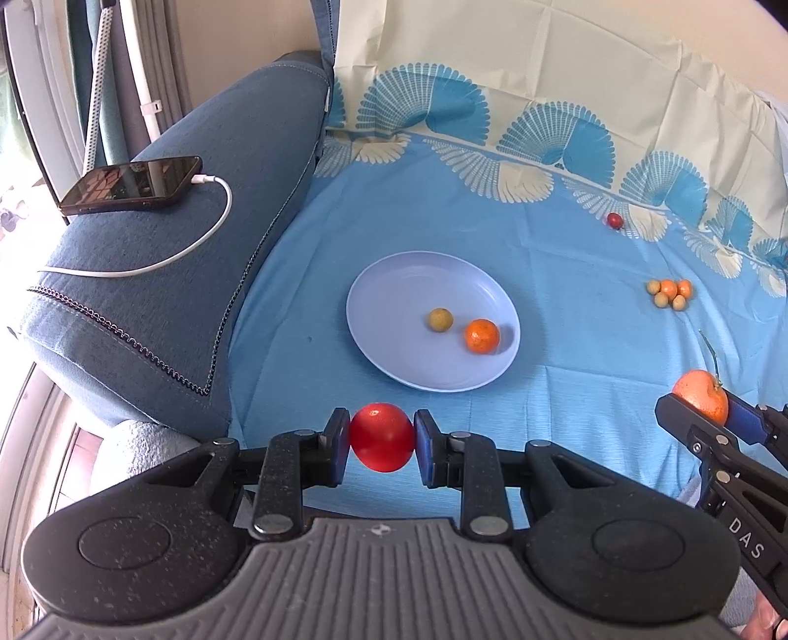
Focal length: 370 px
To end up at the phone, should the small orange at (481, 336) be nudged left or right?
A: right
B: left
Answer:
B: left
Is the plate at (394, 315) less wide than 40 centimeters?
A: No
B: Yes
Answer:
B: Yes
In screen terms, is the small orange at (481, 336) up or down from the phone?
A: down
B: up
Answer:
A: down
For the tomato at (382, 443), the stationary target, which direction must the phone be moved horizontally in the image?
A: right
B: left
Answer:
A: right
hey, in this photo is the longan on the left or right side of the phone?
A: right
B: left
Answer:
A: right
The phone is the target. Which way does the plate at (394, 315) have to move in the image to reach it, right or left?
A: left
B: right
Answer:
A: left
